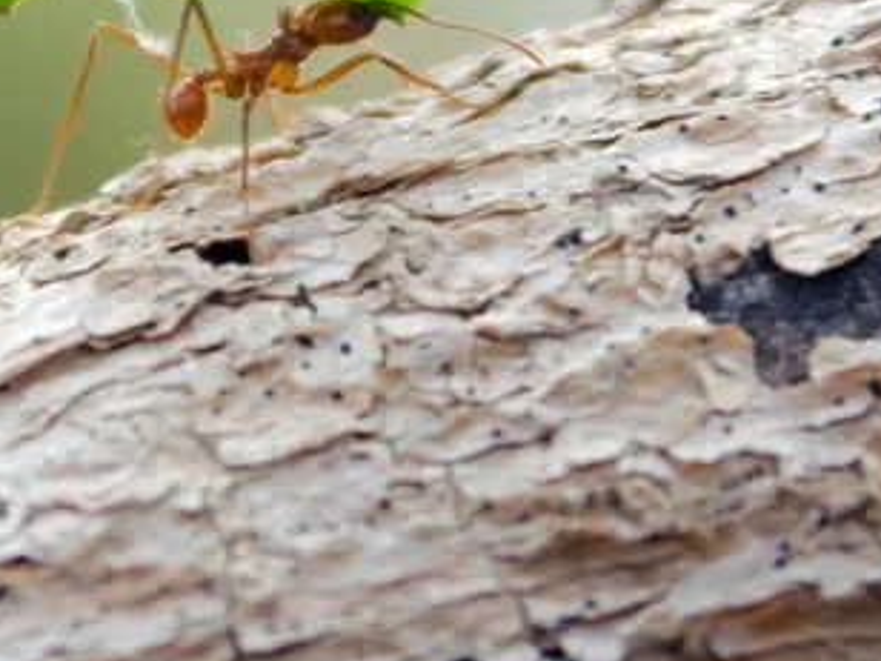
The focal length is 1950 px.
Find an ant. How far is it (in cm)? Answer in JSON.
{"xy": [261, 70], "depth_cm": 6.6}
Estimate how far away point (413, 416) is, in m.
0.05
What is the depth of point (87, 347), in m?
0.05
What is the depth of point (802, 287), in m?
0.05
